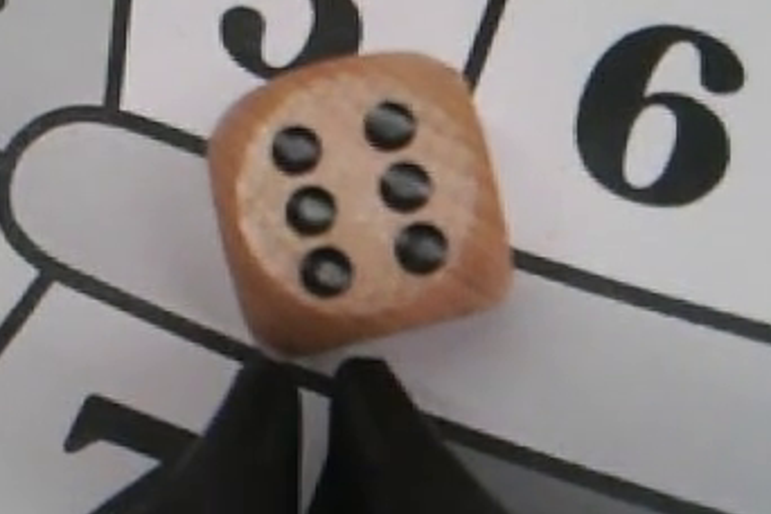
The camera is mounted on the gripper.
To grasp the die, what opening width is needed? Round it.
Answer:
roughly 0.03 m
